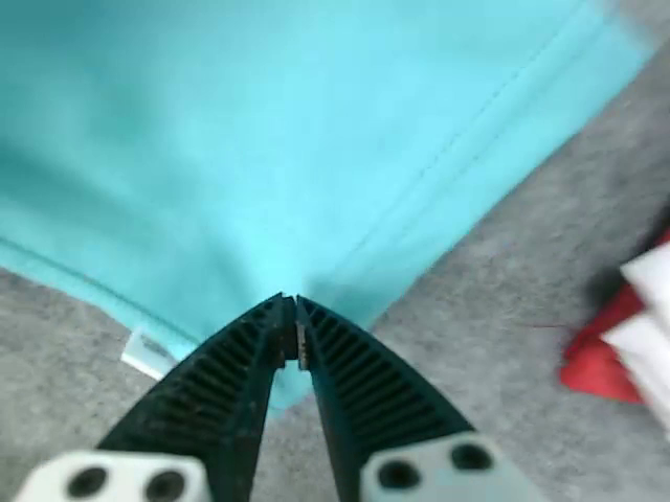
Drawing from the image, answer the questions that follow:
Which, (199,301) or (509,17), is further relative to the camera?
(199,301)

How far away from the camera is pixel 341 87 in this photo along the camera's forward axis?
0.432 feet

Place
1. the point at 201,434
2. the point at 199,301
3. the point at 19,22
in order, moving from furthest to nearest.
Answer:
the point at 199,301
the point at 19,22
the point at 201,434

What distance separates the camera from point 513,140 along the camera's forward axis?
0.137 metres

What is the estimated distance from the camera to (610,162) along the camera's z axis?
0.146 m

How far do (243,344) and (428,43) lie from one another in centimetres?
9.2

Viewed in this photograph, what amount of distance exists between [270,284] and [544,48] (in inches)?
4.12

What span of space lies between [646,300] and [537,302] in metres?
0.038

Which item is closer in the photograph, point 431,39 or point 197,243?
point 431,39

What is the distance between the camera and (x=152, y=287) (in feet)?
0.502

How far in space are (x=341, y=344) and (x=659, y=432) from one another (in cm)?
17.3

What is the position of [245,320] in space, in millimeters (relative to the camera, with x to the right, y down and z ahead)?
(-20, 18, 116)

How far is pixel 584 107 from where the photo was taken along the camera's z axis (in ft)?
0.441

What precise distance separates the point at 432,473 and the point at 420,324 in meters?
0.097

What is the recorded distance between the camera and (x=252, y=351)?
10.7cm

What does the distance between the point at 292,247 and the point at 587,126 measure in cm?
9.5

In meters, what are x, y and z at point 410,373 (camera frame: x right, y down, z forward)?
(0.017, 0.027, 0.098)

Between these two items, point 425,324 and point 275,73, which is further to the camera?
point 425,324

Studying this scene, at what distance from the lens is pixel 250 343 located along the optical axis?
0.358 ft

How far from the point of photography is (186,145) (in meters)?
0.136

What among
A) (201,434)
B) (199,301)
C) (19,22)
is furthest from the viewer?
(199,301)

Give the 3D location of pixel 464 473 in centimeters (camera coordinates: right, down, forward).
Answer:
(2.1, 3.5, 7.4)

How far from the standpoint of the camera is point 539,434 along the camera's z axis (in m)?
0.196
